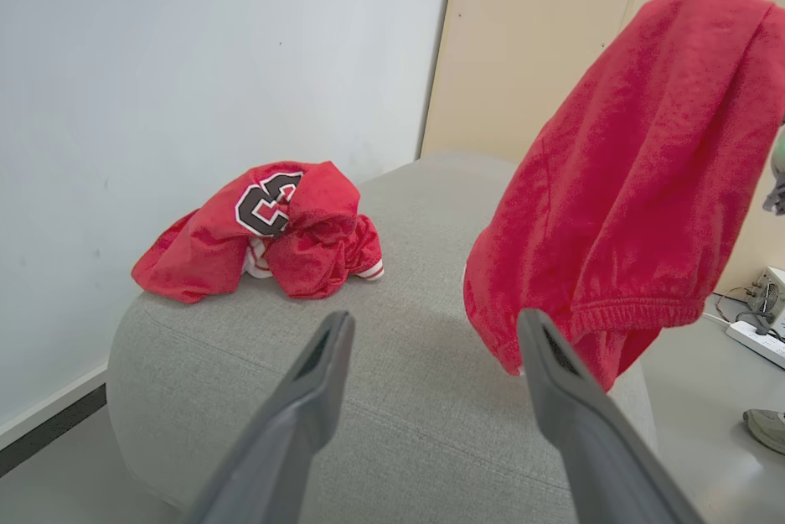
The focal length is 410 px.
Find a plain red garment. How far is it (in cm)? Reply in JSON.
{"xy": [642, 162], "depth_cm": 19.6}
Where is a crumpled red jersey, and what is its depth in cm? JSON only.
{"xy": [266, 230], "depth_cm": 36.6}
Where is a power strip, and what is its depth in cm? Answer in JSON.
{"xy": [769, 347], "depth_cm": 115.7}
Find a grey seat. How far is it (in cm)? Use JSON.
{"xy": [408, 405], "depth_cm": 34.1}
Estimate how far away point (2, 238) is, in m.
0.448
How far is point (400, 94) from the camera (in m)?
1.293
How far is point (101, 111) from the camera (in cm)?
50.9
